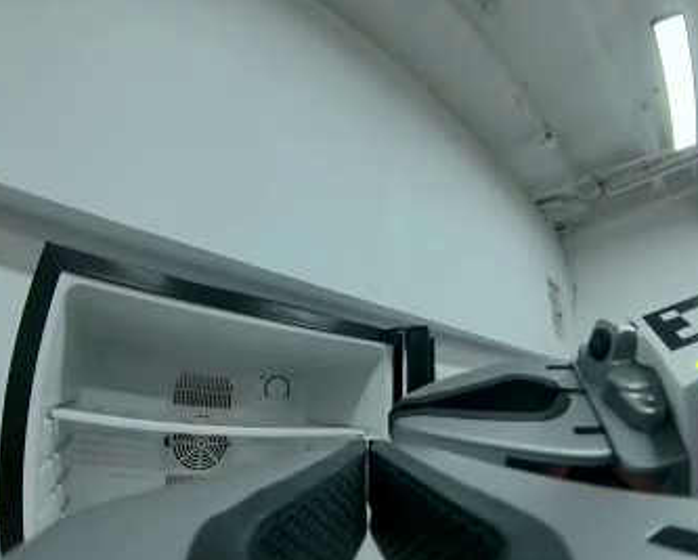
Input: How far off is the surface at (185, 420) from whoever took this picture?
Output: 41.9 centimetres
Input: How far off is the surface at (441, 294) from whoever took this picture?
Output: 148.4 centimetres
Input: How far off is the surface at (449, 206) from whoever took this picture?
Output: 173.4 centimetres
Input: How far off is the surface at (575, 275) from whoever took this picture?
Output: 312.1 centimetres
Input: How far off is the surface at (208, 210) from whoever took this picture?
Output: 87.3 centimetres
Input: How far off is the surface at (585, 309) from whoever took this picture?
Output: 293.1 centimetres
